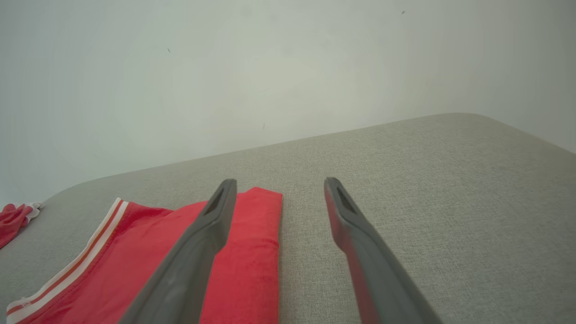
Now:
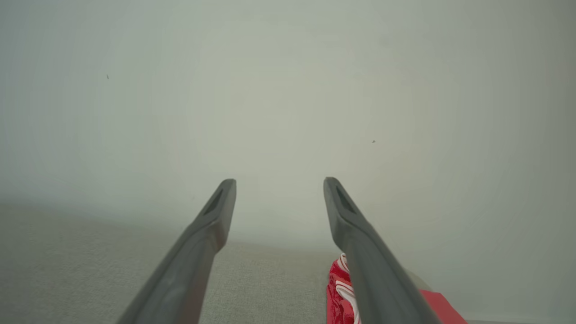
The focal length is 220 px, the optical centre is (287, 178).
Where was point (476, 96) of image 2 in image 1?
out of view
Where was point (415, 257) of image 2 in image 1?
[475, 111]
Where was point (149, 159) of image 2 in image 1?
[220, 105]
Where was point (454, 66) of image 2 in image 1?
out of view
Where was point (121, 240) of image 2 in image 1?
[232, 153]
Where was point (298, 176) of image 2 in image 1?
[343, 71]
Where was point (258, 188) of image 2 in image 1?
[312, 96]
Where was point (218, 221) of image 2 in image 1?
on the gripper
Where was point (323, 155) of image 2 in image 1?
[359, 41]
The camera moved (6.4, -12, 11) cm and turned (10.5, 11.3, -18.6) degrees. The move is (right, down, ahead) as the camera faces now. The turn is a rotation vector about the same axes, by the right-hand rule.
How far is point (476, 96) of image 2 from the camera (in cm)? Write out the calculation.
Same point in image 1: out of view, so can't triangulate
Estimated depth ≈ 44.9 cm
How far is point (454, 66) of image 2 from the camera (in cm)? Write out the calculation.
Same point in image 1: out of view, so can't triangulate
Estimated depth ≈ 43.5 cm
